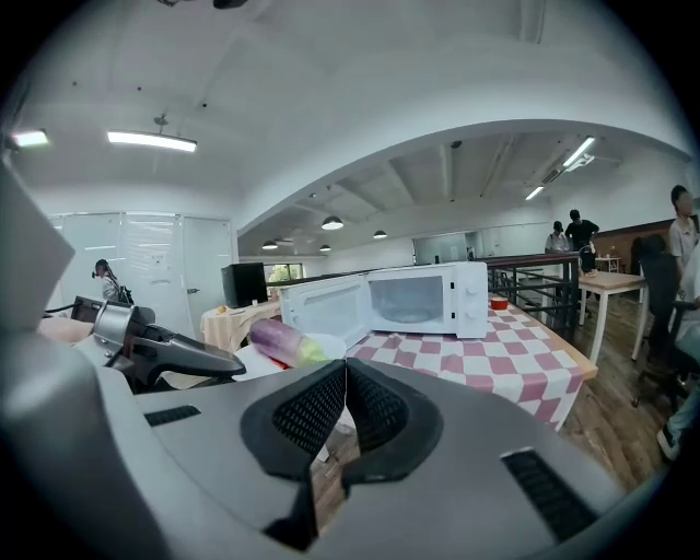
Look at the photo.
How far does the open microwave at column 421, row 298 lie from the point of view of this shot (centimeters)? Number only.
59.2
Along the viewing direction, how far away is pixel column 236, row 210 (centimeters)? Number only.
294.1
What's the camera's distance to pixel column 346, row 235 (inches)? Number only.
257.9
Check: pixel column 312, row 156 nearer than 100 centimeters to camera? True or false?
false
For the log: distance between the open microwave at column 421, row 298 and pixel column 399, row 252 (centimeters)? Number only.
555.8
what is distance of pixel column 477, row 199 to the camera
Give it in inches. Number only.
168.3
